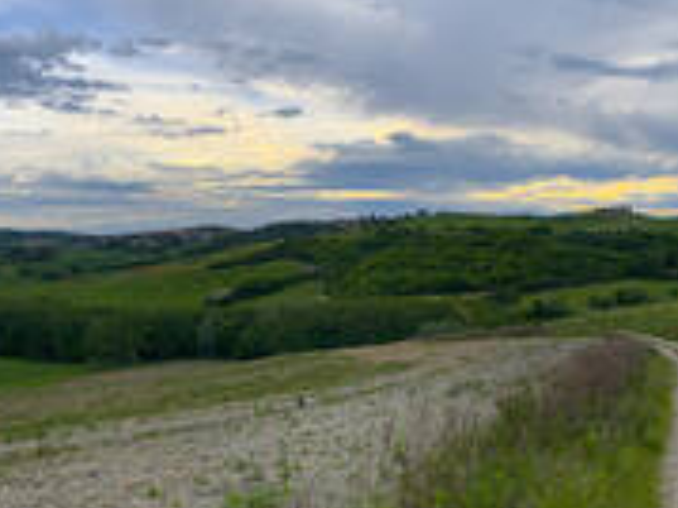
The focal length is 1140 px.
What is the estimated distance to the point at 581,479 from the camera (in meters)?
15.0

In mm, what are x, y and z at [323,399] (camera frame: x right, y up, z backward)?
(33, -5257, -44438)

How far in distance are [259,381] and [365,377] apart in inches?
167

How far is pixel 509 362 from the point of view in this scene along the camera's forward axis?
5357cm

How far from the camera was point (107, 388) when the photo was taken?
6081 centimetres

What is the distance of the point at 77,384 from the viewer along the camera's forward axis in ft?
220

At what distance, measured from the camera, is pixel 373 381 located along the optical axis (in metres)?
52.1

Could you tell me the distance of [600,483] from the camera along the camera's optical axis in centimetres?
1498

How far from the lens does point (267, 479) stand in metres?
22.6

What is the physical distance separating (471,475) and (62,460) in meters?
17.7

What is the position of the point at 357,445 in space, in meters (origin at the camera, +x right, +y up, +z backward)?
(0.70, -4.21, -26.85)

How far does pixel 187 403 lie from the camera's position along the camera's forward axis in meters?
47.6

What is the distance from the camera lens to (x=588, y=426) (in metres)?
20.8

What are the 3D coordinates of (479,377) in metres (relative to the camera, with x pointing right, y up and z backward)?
(5.57, -4.76, -45.60)
